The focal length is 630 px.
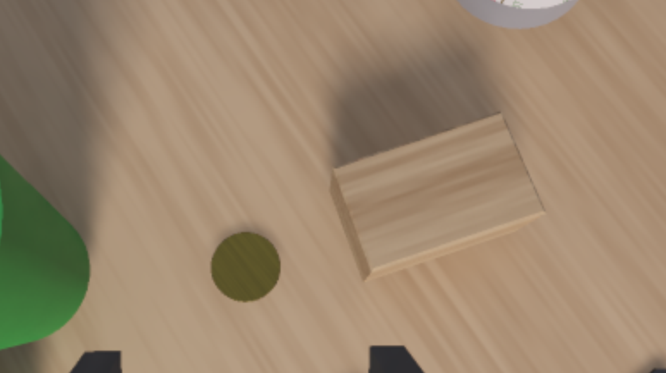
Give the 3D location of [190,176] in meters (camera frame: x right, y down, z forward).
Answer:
(-0.055, -0.004, 0.238)

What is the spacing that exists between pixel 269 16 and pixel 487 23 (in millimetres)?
86

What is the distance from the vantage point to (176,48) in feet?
0.824

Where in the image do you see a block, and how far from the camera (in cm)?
(434,196), 20.6 cm

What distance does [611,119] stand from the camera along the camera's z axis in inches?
9.85

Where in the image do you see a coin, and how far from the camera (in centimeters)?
(245,267), 22.8 centimeters

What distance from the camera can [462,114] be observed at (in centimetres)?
24.9

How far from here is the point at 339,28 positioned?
0.256m

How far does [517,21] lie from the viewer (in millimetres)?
253

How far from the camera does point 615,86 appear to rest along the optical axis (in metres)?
0.254

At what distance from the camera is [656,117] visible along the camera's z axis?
0.251 metres

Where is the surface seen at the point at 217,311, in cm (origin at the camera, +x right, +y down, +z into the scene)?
(-4.2, 4.6, 22.6)

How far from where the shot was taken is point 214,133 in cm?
24.3
